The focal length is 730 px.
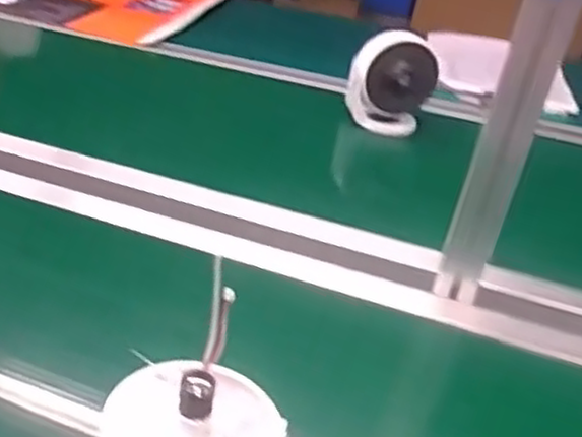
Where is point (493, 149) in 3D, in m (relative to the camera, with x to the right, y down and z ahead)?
(0.174, -0.061, 0.682)

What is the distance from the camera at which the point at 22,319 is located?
1.889 m

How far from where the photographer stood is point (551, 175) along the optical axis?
3.730 ft

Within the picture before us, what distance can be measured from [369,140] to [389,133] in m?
0.034

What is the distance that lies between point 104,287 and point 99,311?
0.259 feet

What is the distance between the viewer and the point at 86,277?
1931 mm

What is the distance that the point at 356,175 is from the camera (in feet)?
3.753

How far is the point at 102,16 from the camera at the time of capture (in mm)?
1362

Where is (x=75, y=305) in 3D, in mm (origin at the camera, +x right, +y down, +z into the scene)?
(-599, 241, 1949)

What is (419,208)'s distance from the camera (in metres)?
1.155

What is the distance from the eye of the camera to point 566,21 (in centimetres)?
61.4

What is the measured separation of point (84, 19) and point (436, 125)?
0.676 metres

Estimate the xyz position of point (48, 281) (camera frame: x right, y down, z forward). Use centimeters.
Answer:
(-66.1, 17.0, 189.9)

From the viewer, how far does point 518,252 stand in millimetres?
1171

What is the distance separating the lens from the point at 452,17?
2346mm

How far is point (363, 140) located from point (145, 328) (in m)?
1.137

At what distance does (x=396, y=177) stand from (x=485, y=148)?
45.5cm
